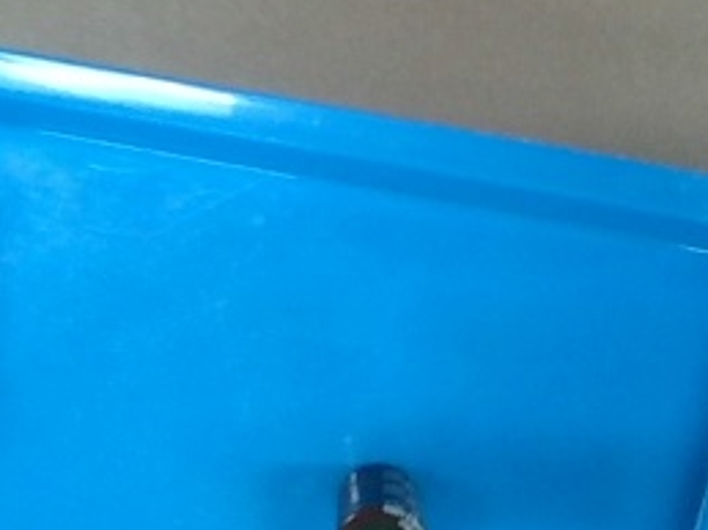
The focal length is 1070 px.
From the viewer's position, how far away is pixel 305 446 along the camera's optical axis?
378 mm

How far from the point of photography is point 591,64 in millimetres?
364

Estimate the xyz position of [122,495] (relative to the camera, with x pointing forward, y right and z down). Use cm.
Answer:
(38.0, -8.5, 8.4)

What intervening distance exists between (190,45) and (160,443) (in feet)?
0.450

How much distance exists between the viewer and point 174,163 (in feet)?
1.196

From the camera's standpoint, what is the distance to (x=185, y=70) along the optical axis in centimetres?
36.2

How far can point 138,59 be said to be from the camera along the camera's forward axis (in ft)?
1.185

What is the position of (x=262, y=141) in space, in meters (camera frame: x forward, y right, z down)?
(0.335, -0.029, -0.037)

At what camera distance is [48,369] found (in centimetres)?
37.3

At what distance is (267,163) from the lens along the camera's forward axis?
1.183ft

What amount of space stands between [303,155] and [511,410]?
0.384 ft

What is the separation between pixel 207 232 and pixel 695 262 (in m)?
0.167

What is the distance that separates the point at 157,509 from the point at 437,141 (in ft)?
0.545

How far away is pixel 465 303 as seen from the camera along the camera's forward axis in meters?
0.372

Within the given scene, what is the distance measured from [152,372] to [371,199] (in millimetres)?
98

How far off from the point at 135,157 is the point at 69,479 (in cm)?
11.8

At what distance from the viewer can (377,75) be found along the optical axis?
14.30 inches

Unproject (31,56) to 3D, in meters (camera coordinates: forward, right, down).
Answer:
(0.334, -0.099, -0.063)
